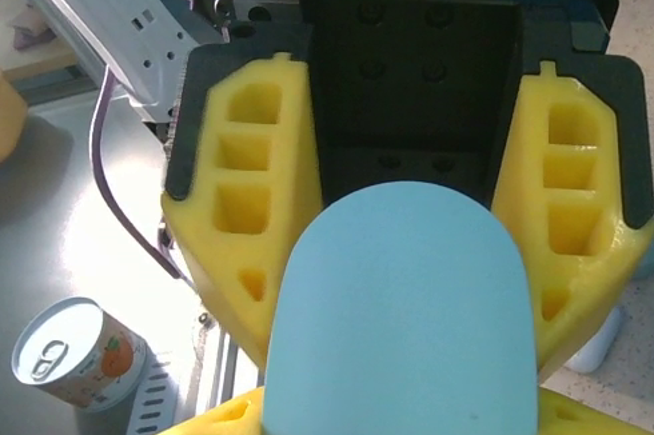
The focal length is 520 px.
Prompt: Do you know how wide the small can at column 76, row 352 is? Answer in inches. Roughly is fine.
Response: roughly 4 in

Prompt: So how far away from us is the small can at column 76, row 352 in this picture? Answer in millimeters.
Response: Its depth is about 393 mm.

